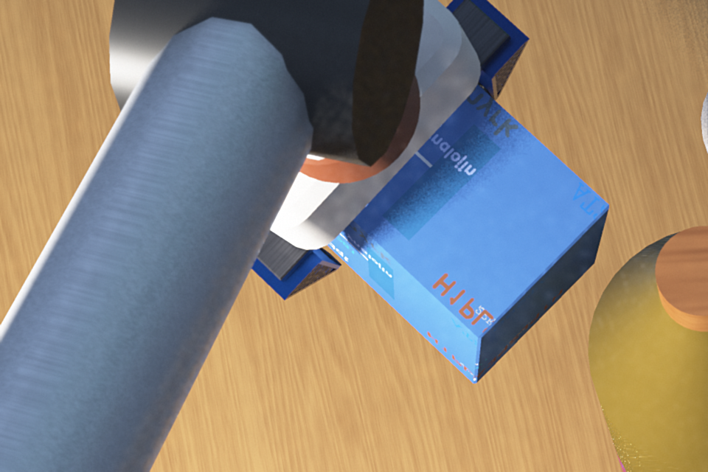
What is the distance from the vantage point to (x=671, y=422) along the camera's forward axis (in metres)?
0.853

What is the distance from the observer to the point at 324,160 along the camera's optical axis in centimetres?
71.2

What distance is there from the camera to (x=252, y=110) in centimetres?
60.4

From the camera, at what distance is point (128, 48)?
62.7 cm

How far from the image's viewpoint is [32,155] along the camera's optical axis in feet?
3.979

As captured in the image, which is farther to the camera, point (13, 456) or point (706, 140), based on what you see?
point (706, 140)

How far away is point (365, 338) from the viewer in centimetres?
115.0

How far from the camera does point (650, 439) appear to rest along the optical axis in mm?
864

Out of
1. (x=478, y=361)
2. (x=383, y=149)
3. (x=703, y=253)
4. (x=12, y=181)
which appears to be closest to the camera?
(x=383, y=149)

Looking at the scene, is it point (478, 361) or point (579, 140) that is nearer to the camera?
point (478, 361)

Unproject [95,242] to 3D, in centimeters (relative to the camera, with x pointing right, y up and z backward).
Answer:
(-5.8, -0.1, -57.7)

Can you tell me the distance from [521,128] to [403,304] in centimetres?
8.5

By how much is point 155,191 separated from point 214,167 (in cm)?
1.6

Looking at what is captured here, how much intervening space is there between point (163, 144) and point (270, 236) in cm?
22.4

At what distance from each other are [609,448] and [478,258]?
268mm

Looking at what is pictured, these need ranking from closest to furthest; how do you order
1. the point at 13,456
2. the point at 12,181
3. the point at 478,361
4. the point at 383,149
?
the point at 13,456, the point at 383,149, the point at 478,361, the point at 12,181

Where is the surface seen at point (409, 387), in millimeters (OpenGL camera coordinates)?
(25, -67, -1138)

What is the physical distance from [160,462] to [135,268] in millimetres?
584

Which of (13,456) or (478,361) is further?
(478,361)

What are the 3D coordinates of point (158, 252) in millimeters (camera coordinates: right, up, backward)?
(-44, -4, -577)

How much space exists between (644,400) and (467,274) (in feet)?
0.239

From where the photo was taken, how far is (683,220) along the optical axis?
114.2 centimetres

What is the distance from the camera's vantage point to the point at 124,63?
62.9cm
